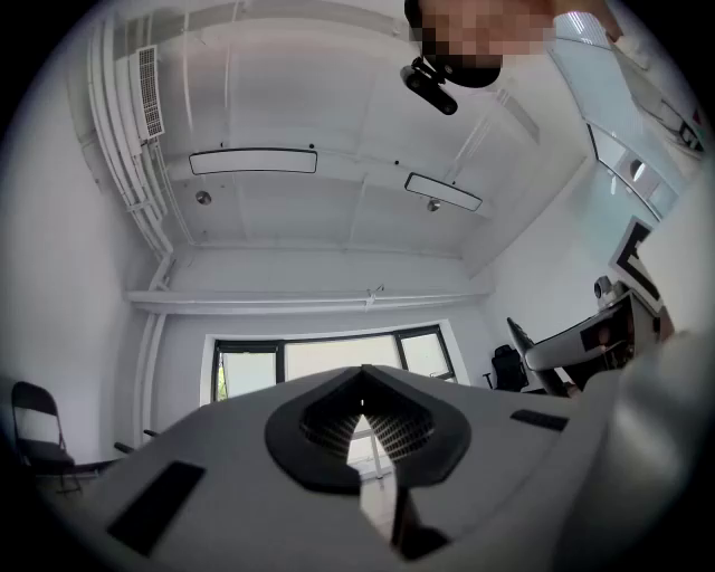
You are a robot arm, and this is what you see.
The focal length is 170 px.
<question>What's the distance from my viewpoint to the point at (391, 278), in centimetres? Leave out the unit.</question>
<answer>261</answer>
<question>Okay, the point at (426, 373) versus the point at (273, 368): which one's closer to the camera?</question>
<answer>point at (273, 368)</answer>
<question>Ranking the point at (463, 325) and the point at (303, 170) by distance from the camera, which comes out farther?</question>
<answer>point at (463, 325)</answer>
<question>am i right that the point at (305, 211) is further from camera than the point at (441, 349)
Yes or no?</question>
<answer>No.</answer>
